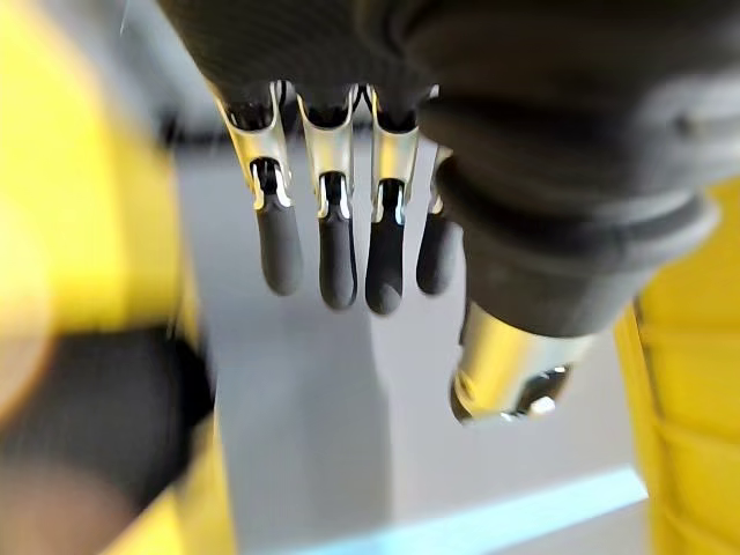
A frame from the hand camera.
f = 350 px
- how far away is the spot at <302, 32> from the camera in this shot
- 0.073 meters
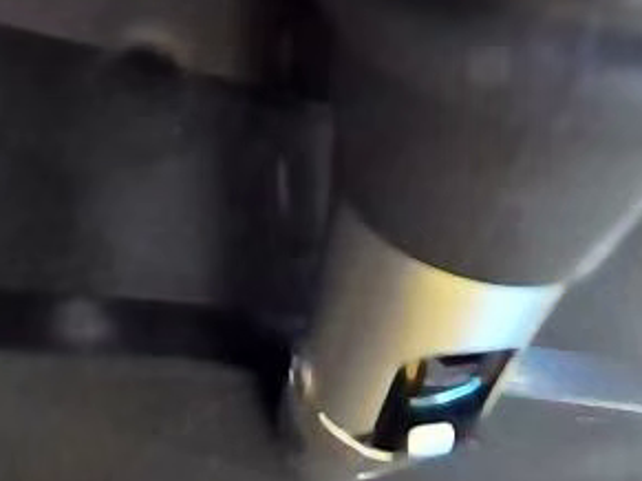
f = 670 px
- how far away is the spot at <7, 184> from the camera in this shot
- 0.120 meters
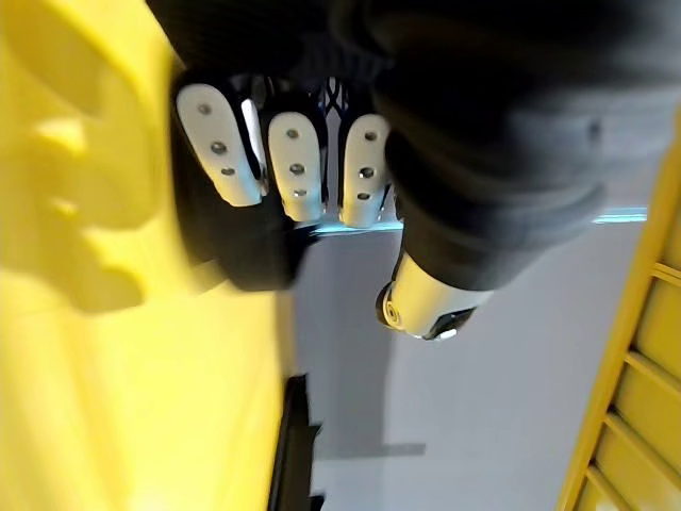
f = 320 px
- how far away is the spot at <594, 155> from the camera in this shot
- 0.059 meters
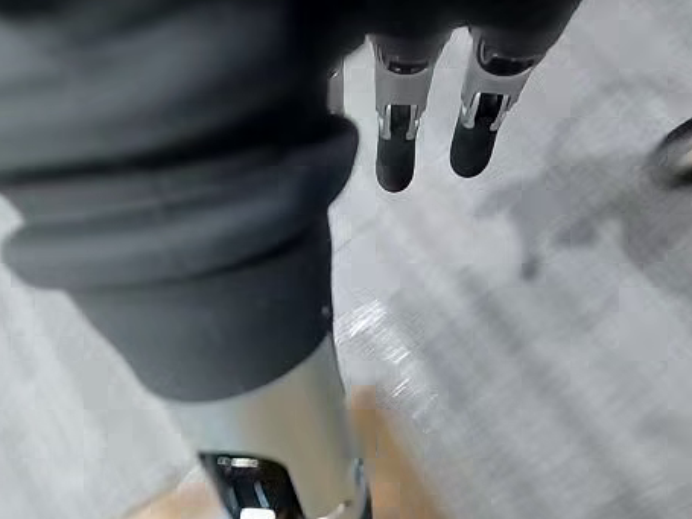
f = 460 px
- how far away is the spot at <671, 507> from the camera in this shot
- 0.475 meters
